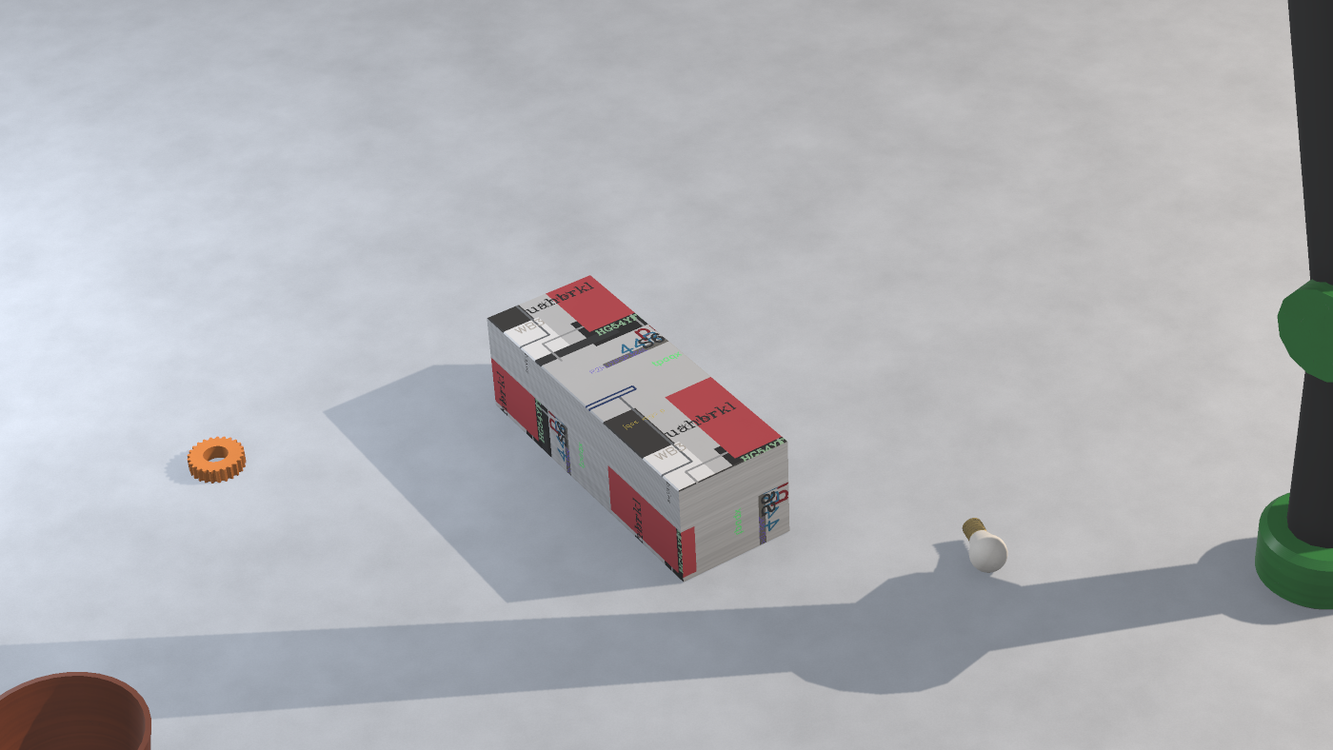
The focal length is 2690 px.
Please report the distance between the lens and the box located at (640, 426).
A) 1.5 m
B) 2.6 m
A)
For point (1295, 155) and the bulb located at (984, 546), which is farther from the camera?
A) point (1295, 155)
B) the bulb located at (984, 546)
A)
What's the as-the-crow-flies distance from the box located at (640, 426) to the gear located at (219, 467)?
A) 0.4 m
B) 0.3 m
B)
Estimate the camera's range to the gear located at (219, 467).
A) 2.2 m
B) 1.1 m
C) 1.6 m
C)
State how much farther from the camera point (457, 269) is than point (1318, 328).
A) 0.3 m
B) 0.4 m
B)
